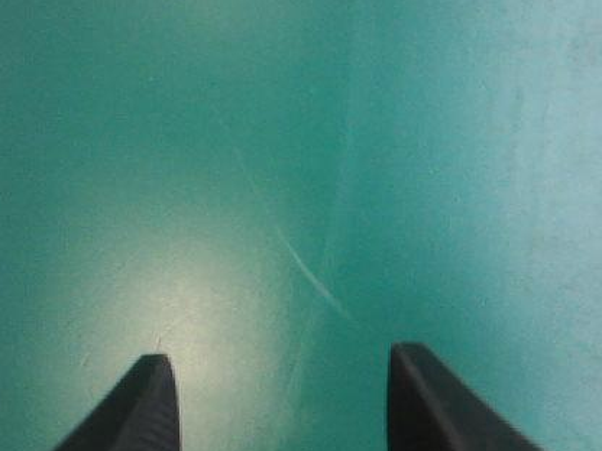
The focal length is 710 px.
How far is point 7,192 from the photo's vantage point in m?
0.34

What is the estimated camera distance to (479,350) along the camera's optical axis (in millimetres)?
293

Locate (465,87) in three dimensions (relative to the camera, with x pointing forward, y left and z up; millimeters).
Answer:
(302, -68, 58)

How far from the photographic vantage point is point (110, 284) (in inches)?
12.98

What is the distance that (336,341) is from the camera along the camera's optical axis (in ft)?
1.00

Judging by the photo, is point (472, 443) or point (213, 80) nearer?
point (472, 443)

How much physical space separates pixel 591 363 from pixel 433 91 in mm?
125

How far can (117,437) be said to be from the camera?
0.09 m

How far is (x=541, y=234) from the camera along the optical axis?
0.29m

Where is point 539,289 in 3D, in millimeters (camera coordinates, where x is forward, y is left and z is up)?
(290, -94, -26)

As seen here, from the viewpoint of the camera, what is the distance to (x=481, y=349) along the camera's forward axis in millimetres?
293

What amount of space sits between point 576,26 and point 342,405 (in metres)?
0.18

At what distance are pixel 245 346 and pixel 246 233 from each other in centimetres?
5.0

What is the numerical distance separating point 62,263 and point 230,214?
86 millimetres

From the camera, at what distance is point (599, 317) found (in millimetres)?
284

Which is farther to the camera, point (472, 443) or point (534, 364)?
point (534, 364)

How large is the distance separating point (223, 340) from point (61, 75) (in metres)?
0.15

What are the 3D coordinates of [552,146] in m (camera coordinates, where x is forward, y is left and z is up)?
(0.293, -0.101, 0.032)

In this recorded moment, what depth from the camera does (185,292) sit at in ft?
1.05

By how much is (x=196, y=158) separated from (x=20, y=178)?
0.09 metres
